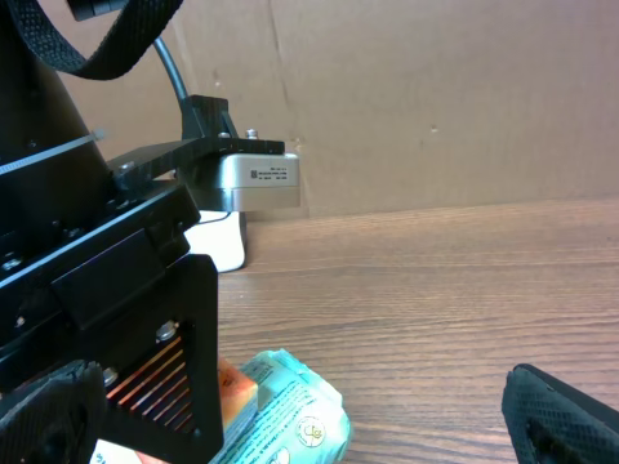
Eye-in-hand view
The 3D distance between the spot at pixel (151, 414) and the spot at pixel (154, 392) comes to 0.7 centimeters.
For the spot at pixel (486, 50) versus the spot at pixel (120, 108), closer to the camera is the spot at pixel (486, 50).
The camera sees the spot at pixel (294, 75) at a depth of 56.4 centimeters.
